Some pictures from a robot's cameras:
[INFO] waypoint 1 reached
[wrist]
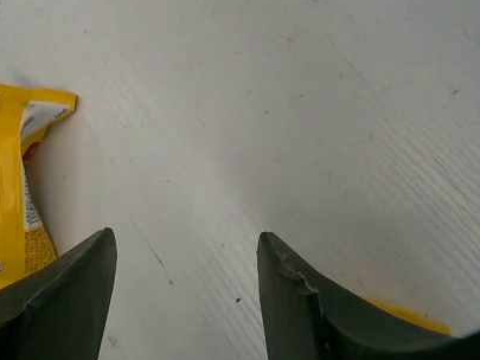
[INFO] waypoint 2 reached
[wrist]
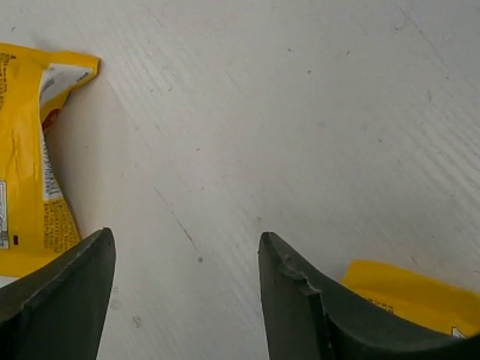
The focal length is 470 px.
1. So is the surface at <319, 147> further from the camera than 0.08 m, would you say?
Yes
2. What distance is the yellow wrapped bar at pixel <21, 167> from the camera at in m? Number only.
0.210
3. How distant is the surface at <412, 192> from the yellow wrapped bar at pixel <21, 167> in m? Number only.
0.171
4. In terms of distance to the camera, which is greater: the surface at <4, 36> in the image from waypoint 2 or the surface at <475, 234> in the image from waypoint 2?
surface at <4, 36> in the image from waypoint 2
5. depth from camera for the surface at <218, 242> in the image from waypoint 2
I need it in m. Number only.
0.215
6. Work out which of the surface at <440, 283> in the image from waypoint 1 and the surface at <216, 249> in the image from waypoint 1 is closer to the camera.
surface at <440, 283> in the image from waypoint 1
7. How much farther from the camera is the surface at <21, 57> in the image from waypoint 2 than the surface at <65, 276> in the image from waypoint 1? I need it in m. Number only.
0.122
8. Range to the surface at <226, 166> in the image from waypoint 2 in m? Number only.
0.216
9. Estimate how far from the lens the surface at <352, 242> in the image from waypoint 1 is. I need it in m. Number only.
0.209
